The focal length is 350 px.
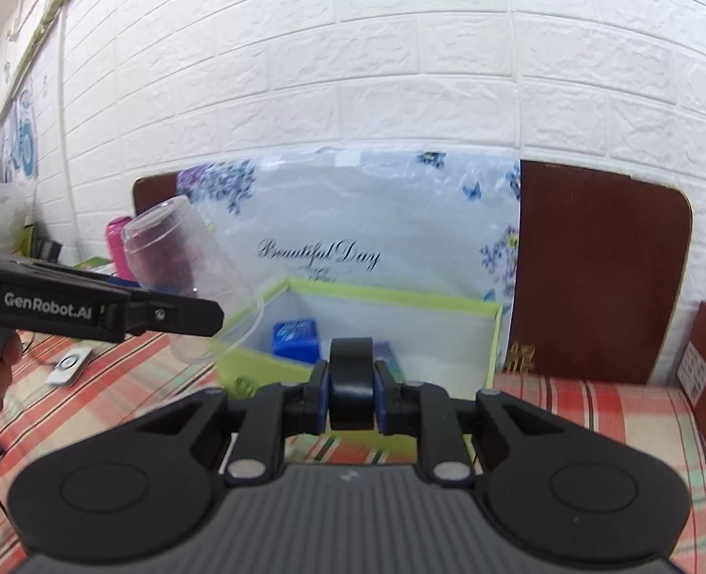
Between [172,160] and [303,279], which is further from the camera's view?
[172,160]

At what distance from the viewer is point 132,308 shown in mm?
103

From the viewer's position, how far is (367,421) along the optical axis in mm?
120

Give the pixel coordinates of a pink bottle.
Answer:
(118,247)

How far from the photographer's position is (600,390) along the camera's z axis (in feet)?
1.041

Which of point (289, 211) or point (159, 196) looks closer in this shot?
point (289, 211)

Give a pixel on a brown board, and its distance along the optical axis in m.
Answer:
(597, 271), 0.303 m

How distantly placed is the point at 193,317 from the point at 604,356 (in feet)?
1.369

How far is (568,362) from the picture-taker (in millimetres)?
352

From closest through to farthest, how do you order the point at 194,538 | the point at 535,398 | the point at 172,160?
the point at 194,538 → the point at 535,398 → the point at 172,160

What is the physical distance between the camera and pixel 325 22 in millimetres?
330

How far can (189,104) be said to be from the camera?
1.468ft

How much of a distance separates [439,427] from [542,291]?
324 mm

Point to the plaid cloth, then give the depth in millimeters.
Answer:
[606,412], 283 millimeters

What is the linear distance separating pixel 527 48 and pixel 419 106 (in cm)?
13.9

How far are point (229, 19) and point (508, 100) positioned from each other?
0.390 metres

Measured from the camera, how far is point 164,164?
1.687 feet

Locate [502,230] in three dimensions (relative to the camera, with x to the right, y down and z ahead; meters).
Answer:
(0.153, -0.057, 0.333)

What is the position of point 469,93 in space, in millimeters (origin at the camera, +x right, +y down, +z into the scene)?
(122, -201, 311)

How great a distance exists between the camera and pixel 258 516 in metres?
0.044

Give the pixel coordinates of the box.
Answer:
(492, 335)
